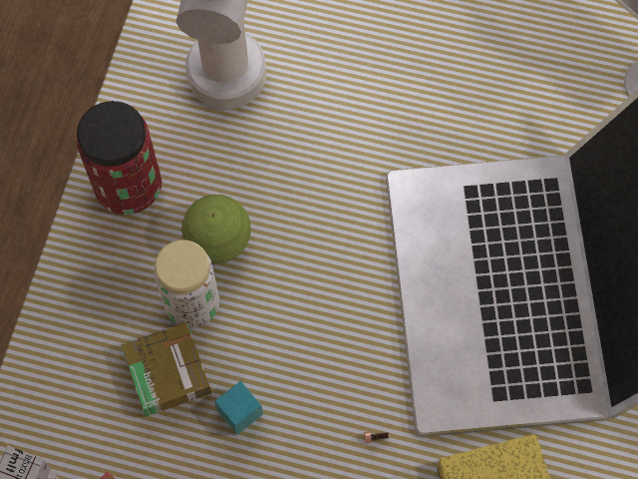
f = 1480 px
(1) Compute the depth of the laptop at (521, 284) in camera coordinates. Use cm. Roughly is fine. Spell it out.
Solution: one hundred seventy centimetres
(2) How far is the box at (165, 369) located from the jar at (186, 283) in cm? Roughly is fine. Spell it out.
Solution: twelve centimetres
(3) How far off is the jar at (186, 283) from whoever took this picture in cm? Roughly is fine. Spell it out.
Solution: one hundred fifty-nine centimetres
